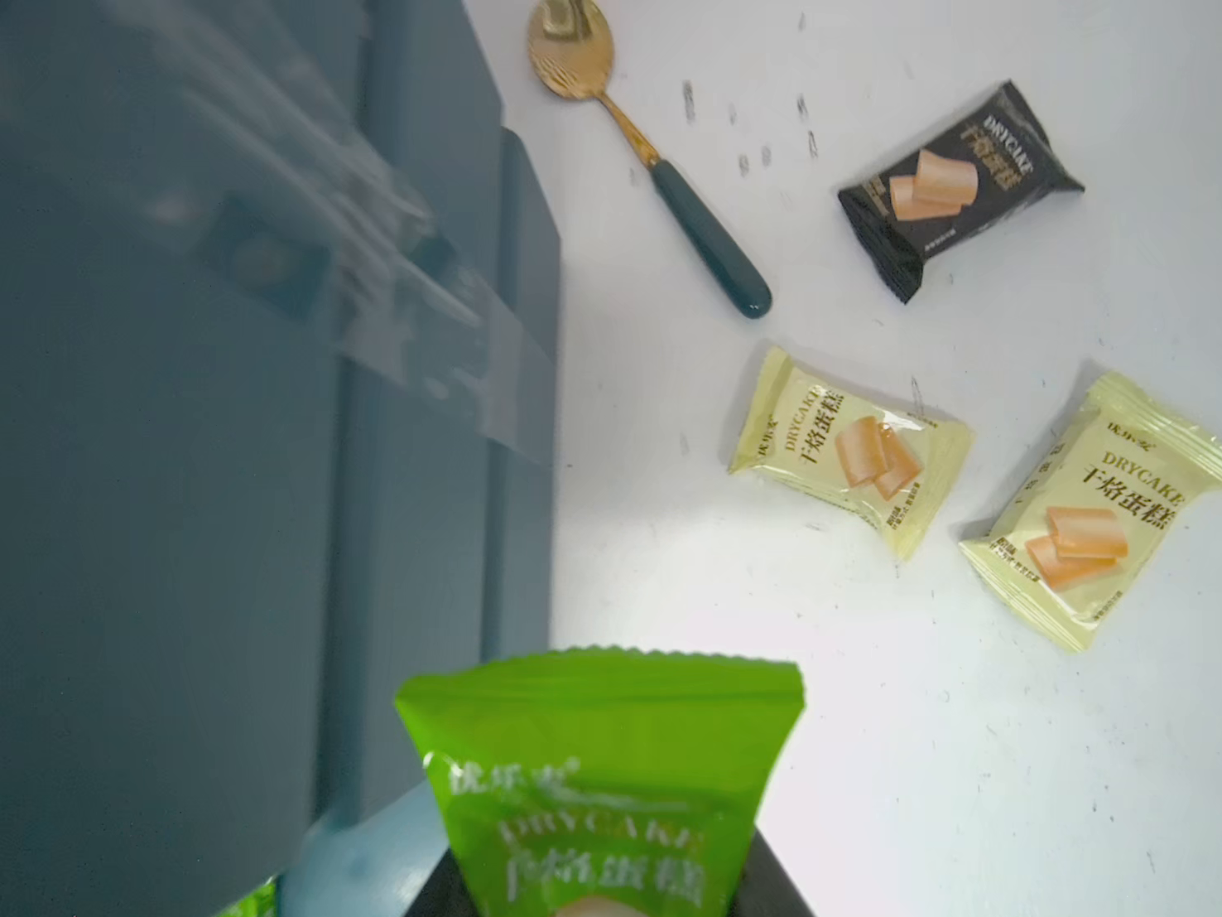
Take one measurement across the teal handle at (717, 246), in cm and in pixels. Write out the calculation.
Real size ≈ 8.7 cm
Edges: (658, 162), (764, 313)
Size in the image = √((764 − 658)² + (313 − 162)²) = 184 px
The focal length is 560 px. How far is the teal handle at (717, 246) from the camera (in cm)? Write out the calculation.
Distance = focal length × real size / size in the image = 560 × 8.7 / 184 = 26.5 cm
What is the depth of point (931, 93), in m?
0.254
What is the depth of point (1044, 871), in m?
0.210
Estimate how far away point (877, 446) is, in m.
0.227
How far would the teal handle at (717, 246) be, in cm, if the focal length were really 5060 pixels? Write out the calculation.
Distance = focal length × real size / size in the image = 5060 × 8.7 / 184 = 239.2 cm
